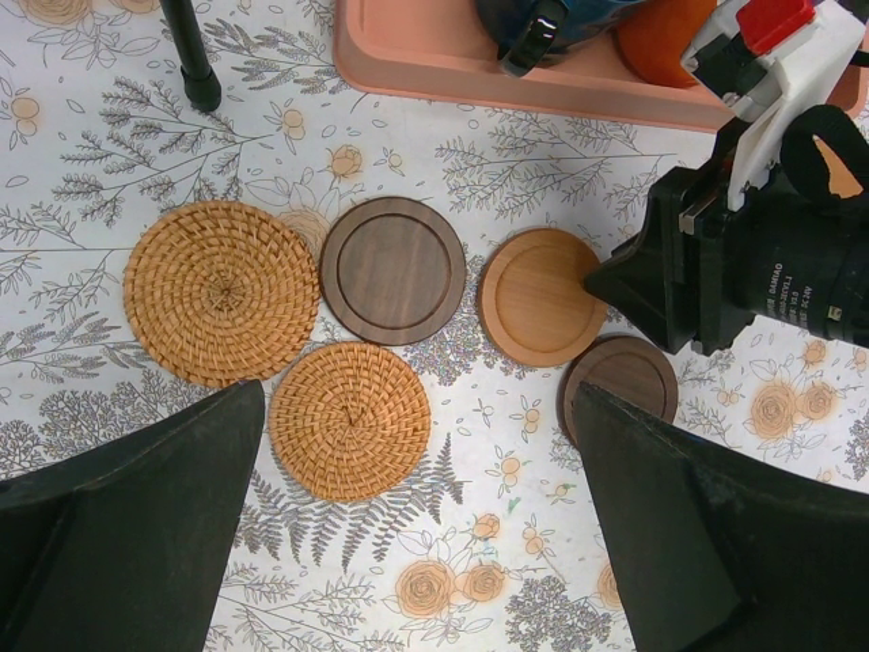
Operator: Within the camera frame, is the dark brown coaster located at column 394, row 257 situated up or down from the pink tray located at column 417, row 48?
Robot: Down.
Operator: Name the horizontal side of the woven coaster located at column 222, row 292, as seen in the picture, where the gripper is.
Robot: Right.
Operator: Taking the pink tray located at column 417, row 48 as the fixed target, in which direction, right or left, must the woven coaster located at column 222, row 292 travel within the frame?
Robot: Right.
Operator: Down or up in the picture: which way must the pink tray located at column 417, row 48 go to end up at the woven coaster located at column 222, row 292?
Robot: Down.
